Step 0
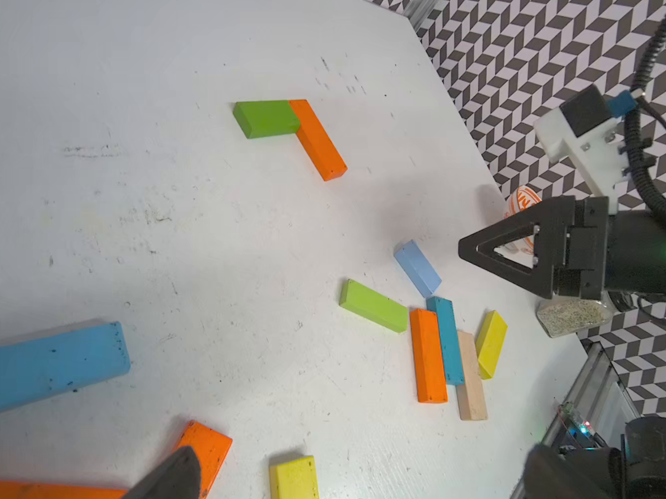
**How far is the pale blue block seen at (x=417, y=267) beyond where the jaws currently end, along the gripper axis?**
28.4 cm

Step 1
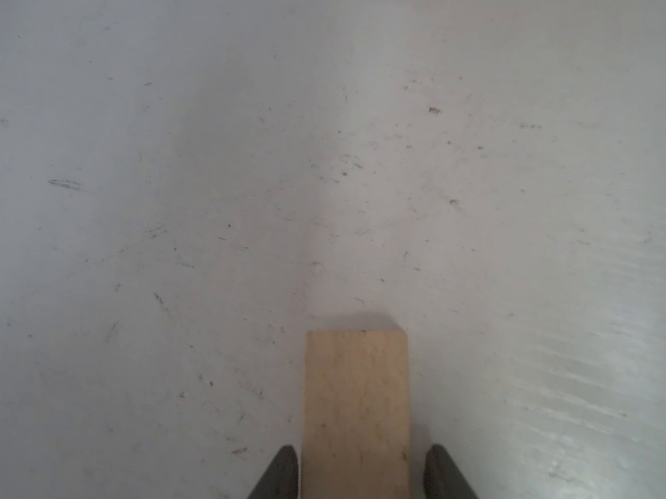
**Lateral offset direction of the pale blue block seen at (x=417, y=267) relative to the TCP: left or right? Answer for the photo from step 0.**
right

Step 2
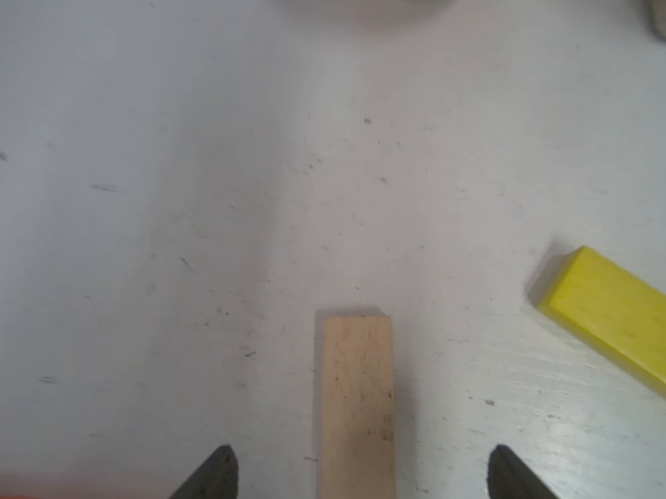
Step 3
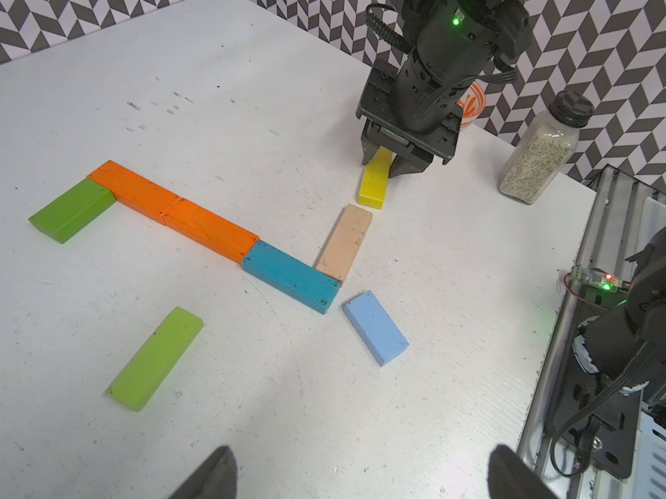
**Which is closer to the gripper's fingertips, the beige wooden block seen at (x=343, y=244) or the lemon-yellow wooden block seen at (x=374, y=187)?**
the beige wooden block

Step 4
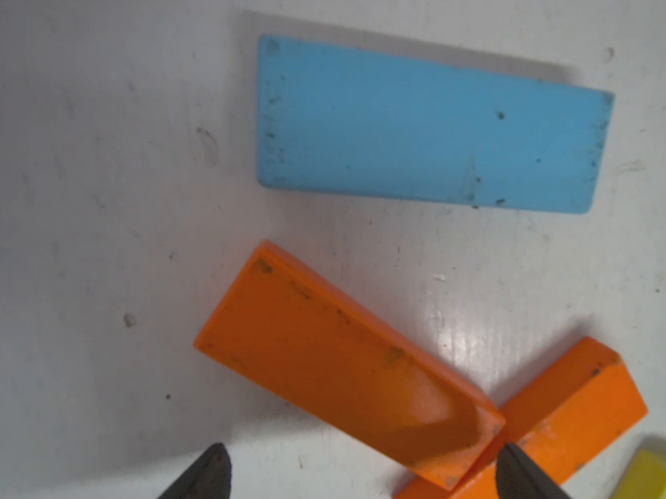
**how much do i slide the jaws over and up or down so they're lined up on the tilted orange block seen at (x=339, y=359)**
left by 0.2 cm, then up by 2.7 cm

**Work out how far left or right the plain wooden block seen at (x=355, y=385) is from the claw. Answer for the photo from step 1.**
right by 0.2 cm

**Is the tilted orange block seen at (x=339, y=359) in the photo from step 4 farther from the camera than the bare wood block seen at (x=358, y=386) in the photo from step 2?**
nope

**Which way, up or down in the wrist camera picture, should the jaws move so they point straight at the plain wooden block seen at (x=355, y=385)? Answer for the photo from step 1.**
up

